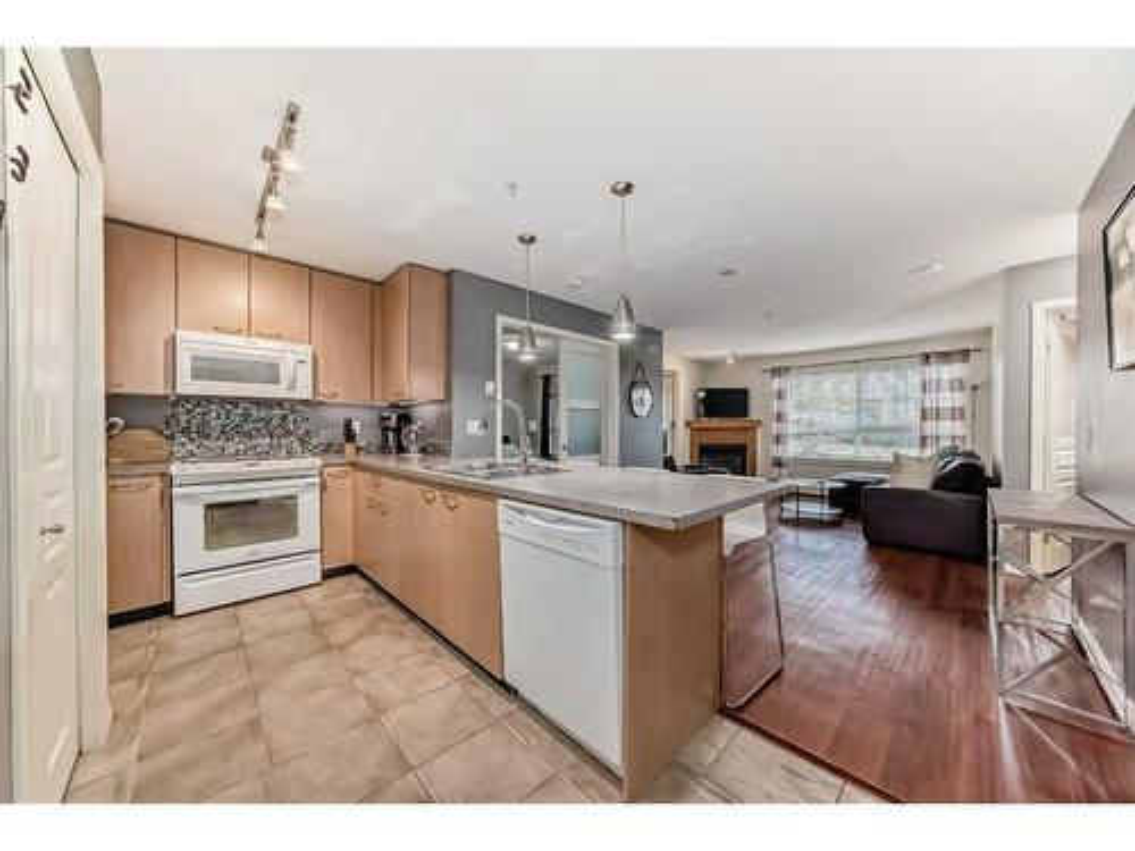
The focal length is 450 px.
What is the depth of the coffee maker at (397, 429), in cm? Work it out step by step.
Opposite edges: (395, 409), (395, 453)
Actual size ~ 38.2 cm
Apparent size = 453 - 409 = 44 px
Depth = focal length * actual size / apparent size = 450 * 38.2 / 44 = 390.7 cm
